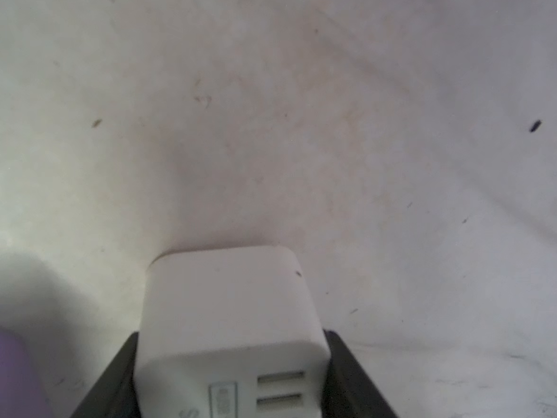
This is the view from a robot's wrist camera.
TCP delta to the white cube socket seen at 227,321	Left by 0.3 centimeters, up by 2.1 centimeters, back by 0.8 centimeters.
